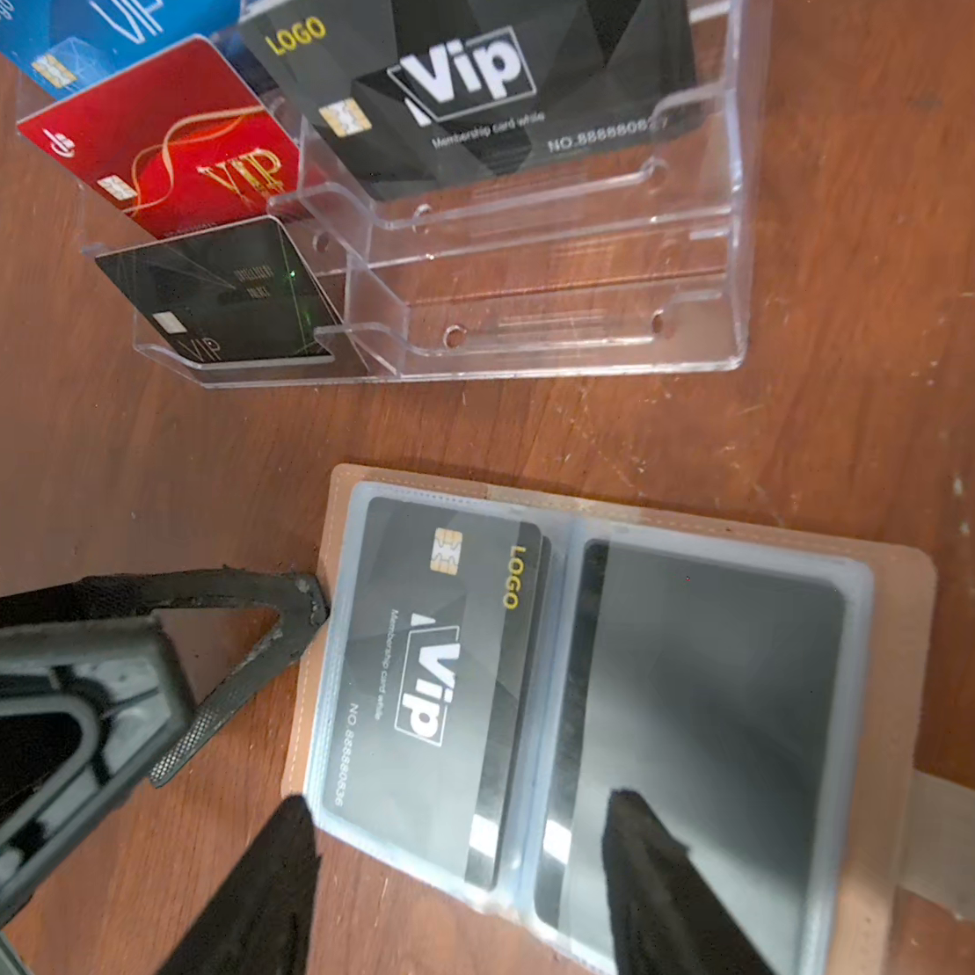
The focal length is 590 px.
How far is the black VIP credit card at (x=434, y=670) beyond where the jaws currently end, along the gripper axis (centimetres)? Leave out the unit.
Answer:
6.3
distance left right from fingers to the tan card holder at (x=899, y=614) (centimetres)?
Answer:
right: 9.4
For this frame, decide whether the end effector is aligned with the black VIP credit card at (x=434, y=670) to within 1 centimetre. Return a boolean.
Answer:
false
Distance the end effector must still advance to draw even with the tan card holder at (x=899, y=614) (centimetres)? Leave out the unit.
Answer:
3.7
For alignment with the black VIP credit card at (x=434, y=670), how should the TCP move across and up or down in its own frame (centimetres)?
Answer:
left: 0.5, then down: 2.8
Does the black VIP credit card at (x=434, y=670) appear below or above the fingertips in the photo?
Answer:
above
